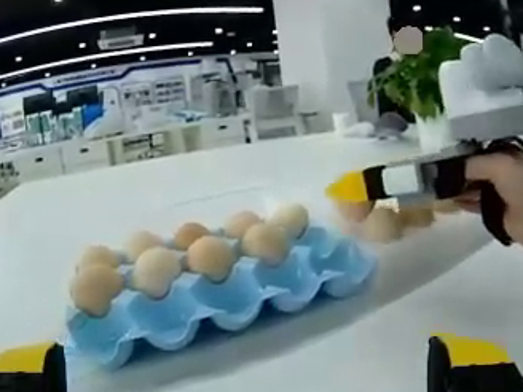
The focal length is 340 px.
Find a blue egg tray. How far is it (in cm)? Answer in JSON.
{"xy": [278, 290], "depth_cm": 22.2}
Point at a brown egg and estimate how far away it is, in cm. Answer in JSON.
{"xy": [153, 274], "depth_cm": 24.5}
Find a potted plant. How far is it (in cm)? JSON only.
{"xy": [408, 80], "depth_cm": 80.3}
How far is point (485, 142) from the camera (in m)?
0.198
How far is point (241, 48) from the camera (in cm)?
588.5
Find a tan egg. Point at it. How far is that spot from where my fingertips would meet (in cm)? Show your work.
Where the fingertips would meet: at (234, 317), depth ≈ 12.4 cm
Tan egg: at (211, 254), depth ≈ 26.1 cm
Forward = object depth − fingertip depth = 26.1 − 12.4 = 13.7 cm
Right of the fingertips ≈ -2.1 cm
Down from the fingertips ≈ 0.2 cm
Straight-line distance = √(forward² + right² + down²) = √(13.7² + (-2.1)² + 0.2²) = 13.9 cm
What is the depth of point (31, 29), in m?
4.341
